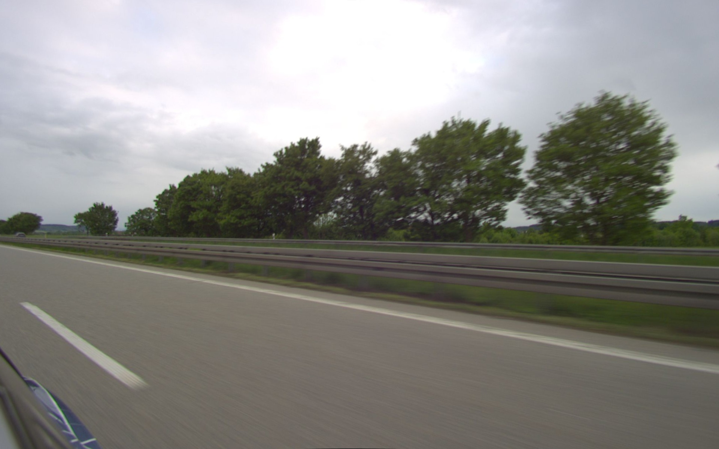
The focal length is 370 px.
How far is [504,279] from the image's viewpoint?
649cm

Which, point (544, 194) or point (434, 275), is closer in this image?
point (434, 275)

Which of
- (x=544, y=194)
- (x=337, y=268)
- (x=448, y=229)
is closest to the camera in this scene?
(x=337, y=268)

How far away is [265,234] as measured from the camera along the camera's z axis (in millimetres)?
50248

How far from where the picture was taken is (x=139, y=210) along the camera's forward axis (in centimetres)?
7936

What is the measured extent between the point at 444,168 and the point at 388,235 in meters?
12.6

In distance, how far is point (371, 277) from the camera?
10.3m

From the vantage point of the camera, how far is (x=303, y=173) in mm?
40581

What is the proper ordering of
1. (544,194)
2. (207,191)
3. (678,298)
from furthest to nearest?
(207,191)
(544,194)
(678,298)

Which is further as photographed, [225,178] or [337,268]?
[225,178]

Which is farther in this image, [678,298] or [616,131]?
[616,131]

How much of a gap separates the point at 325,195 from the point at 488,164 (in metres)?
19.3

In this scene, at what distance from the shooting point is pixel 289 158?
142ft

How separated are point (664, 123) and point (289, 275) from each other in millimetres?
25013

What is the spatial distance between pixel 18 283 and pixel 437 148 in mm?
24786

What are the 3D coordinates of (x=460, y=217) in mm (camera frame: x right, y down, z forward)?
(10131, -552, 35630)

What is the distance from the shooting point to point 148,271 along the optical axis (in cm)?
1373

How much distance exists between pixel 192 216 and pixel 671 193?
52.2 meters

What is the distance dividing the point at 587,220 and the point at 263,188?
38.1 meters

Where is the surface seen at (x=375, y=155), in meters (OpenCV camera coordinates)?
(2.30, -7.19, 40.45)

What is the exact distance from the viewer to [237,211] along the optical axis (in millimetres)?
48803

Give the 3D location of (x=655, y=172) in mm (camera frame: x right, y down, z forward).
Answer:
(17270, -2835, 21418)

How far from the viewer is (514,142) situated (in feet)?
94.4
